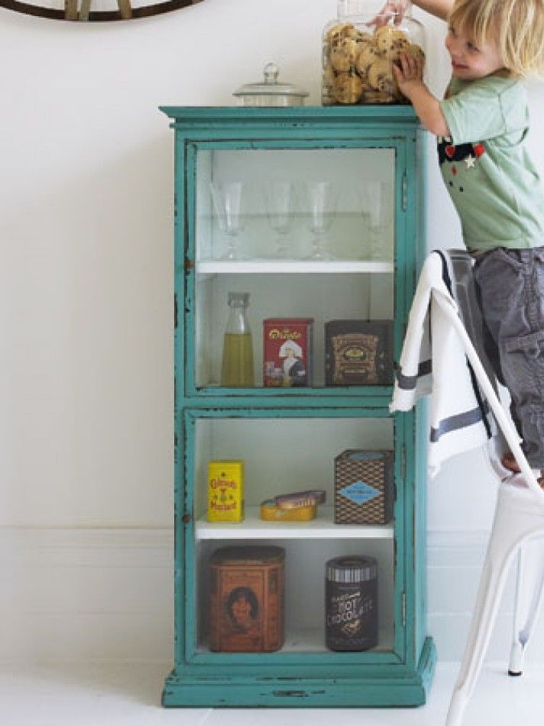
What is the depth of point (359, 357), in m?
2.648
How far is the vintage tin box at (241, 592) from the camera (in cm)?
271.5
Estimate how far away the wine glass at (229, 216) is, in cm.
264.8
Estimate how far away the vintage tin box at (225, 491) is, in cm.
269.7
